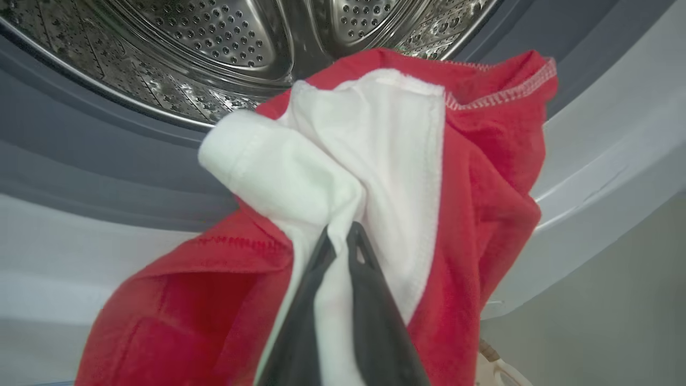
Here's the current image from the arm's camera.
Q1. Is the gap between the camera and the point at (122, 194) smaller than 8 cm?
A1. no

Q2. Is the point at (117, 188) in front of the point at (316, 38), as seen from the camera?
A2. yes

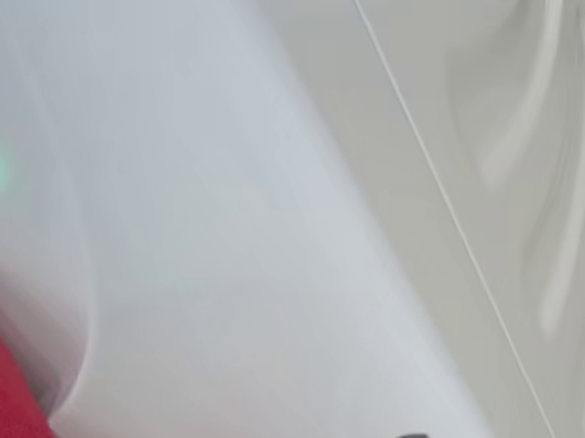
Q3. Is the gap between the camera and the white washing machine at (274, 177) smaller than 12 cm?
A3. no

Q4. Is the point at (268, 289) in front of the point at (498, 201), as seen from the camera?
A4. yes

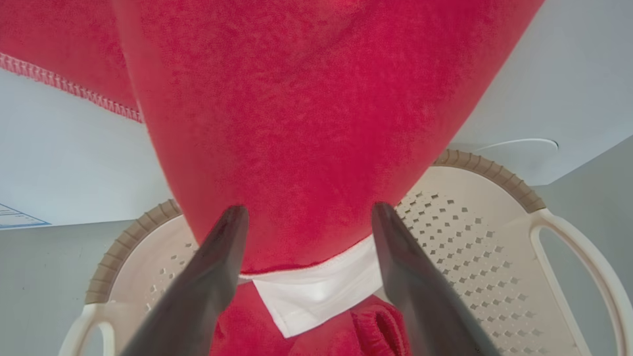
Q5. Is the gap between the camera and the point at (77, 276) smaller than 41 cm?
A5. yes

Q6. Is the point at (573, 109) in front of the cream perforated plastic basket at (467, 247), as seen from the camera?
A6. yes

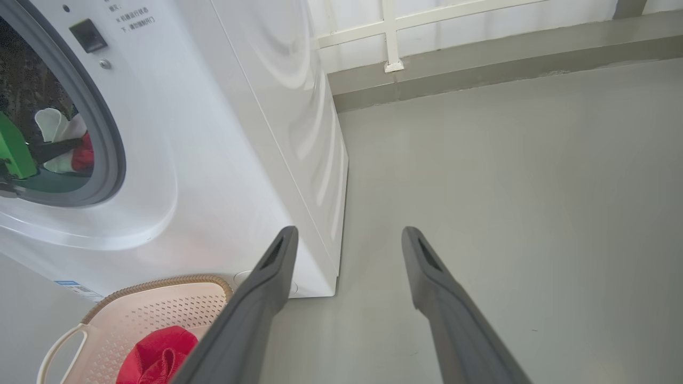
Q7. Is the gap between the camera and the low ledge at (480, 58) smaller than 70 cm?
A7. no

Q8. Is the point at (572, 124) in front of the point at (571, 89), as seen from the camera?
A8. yes

